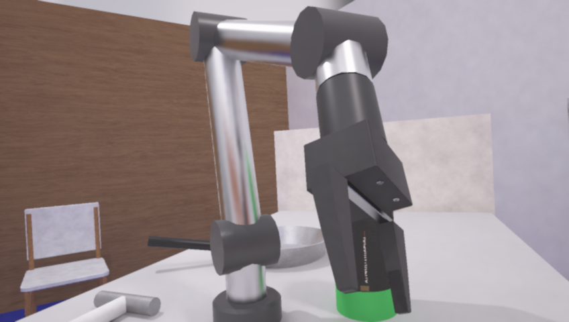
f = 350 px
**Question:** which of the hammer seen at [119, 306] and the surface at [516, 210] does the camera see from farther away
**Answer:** the surface at [516, 210]

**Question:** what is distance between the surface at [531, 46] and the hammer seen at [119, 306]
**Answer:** ~2.41 metres

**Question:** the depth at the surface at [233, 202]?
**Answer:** ~0.47 metres

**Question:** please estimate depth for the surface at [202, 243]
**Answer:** ~0.75 metres

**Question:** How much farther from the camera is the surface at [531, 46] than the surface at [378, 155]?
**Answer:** ~1.76 metres

